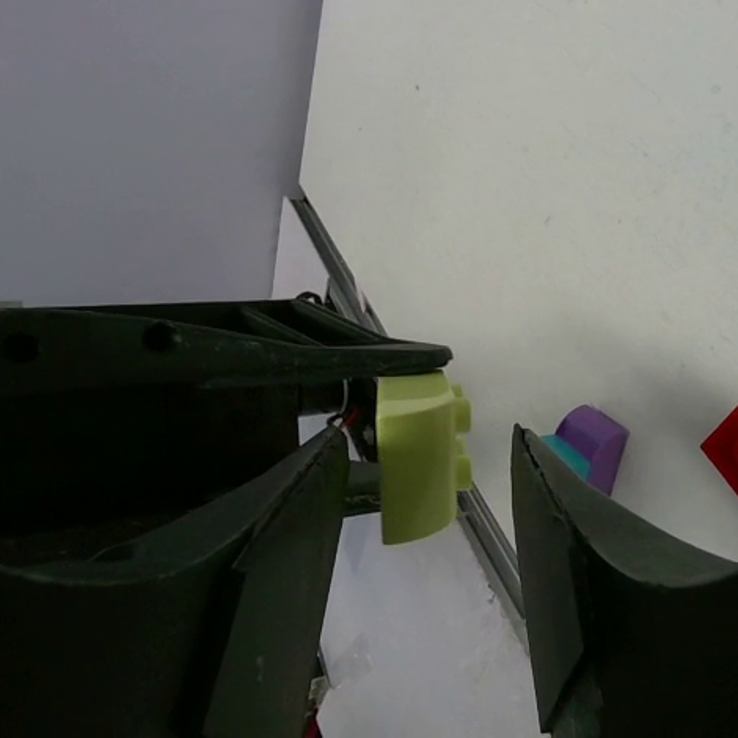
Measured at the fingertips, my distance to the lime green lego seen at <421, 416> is 1.3 centimeters.
